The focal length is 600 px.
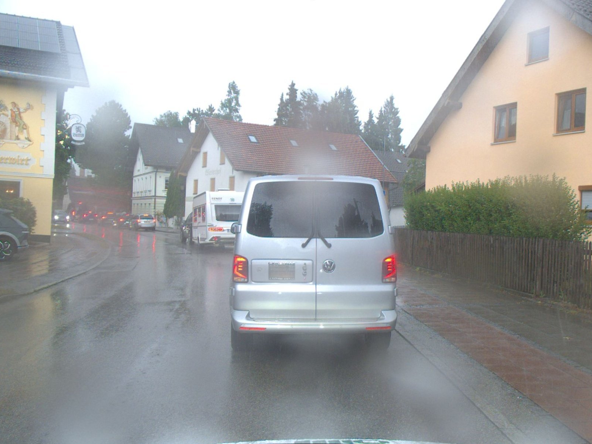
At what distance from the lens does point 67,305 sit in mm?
10715

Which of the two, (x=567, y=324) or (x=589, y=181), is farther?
(x=589, y=181)

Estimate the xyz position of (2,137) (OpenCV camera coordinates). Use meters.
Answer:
(-12.41, -3.41, 25.52)

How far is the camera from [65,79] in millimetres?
26038

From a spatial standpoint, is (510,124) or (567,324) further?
(510,124)

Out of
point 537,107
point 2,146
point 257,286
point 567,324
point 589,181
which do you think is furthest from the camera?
point 2,146

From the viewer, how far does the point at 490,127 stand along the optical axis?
20.1 metres

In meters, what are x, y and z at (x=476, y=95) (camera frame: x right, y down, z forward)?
(6.29, -4.22, 20.74)

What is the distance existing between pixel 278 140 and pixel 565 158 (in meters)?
36.4

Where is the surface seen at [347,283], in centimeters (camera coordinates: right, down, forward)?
(54, 61, 624)

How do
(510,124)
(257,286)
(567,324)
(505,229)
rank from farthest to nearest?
(510,124) > (505,229) > (567,324) > (257,286)

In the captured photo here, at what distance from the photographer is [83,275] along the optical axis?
667 inches

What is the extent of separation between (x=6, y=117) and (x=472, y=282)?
2105 centimetres

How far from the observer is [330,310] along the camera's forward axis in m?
6.21

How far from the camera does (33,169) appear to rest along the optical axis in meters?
26.1

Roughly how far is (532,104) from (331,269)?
14.6m

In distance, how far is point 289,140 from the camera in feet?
173

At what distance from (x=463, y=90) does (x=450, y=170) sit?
9.16 ft

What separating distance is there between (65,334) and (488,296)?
7299mm

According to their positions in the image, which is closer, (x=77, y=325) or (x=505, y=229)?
(x=77, y=325)

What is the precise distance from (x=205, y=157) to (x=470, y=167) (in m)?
35.6

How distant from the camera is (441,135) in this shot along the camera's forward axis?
22.4 m

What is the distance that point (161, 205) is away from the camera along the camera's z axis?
70433 millimetres
